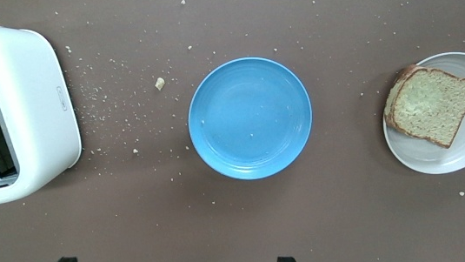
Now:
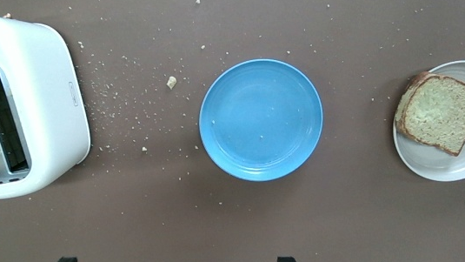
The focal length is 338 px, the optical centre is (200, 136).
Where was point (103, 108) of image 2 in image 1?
[93, 111]
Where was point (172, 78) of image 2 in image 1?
[160, 80]
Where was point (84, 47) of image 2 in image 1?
[72, 51]
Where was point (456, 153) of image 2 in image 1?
[448, 145]
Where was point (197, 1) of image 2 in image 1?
[182, 2]
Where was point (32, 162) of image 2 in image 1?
[20, 167]
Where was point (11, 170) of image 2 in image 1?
[0, 176]
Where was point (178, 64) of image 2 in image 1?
[166, 66]
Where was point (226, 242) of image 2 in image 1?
[220, 241]
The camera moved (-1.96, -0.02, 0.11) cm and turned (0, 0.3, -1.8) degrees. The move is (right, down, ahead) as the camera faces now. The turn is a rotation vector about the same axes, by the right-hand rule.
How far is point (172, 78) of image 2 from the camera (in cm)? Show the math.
Match in image 1: (160, 80)
Lens distortion: small
With the camera's turn undone = (160, 80) rotated by (0, -0.3, 1.8) degrees = (160, 79)
Parallax in x = 160 - 172 = -12 px
Pixels from centre = 160 - 200 = -40 px
Depth = (focal length · move right - pixels from centre · move ahead) / parallax = (338 · (-1.96) - (-40) · 0.11) / (-12) = (-662.48 - (-4.4)) / (-12) = -658.08 / (-12) = 54.8 cm
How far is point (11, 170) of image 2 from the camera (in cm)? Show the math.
Match in image 1: (0, 176)
Lens distortion: small
With the camera's turn undone = (0, 176) rotated by (0, -0.3, 1.8) degrees = (-4, 170)
Parallax in x = -4 - 11 = -15 px
Pixels from centre = -4 - 200 = -204 px
Depth = (focal length · move right - pixels from centre · move ahead) / parallax = (338 · (-1.96) - (-204) · 0.11) / (-15) = (-662.48 - (-22.44)) / (-15) = -640.04 / (-15) = 42.7 cm
